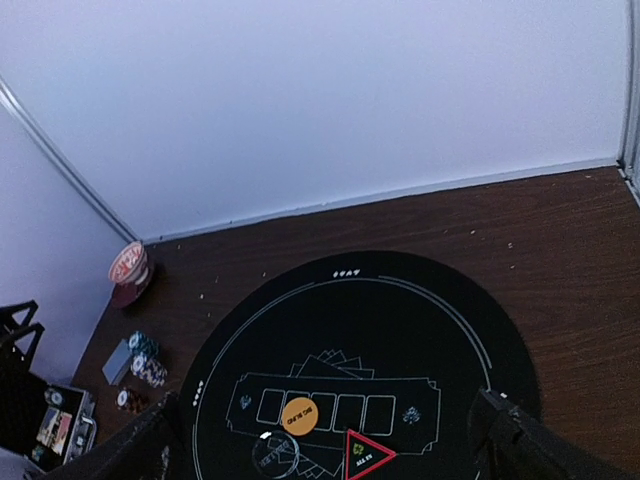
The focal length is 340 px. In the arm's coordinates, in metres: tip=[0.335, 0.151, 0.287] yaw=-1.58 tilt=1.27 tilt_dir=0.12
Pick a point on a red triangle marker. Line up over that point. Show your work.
Red triangle marker: at (367, 455)
Spot straight below the gripper: below the picture
Gap right in the picture ≈ -0.071 m
Gap up in the picture ≈ 0.040 m
Picture right, in the arm's axes = (cos(yaw), sin(yaw)) = (cos(-1.58), sin(-1.58)) = (-0.009, -1.000)
Picture up, in the arm's axes = (-sin(yaw), cos(yaw)) = (1.000, -0.009)
Move = gap right * picture right + gap up * picture up = -0.071 * (-0.009, -1.000) + 0.040 * (1.000, -0.009) = (0.041, 0.071) m
Target = tip + move = (0.335, 0.151) + (0.041, 0.071) = (0.376, 0.222) m
Length of the move = sqrt(0.041^2 + 0.071^2) = 0.082 m
Already lined up (within 0.02 m)? 0.082 >= 0.02, so no
